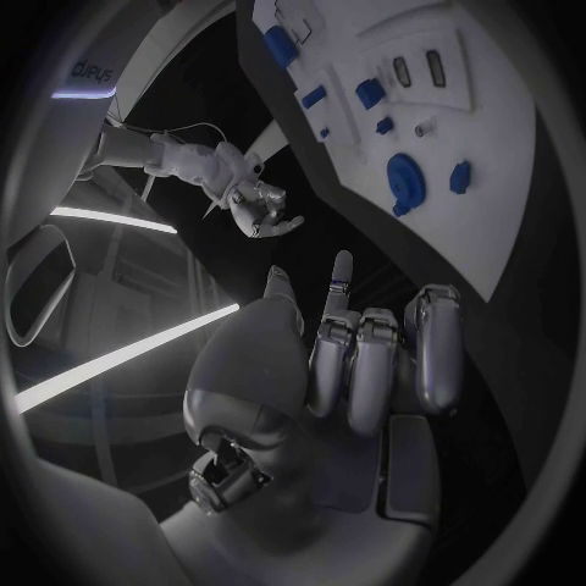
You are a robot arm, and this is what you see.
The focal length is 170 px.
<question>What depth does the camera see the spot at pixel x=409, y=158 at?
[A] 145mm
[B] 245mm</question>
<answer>[A]</answer>
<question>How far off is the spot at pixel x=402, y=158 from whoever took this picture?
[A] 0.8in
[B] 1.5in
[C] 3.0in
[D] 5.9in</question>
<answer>[D]</answer>
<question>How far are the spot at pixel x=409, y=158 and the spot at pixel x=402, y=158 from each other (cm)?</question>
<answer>0.9cm.</answer>
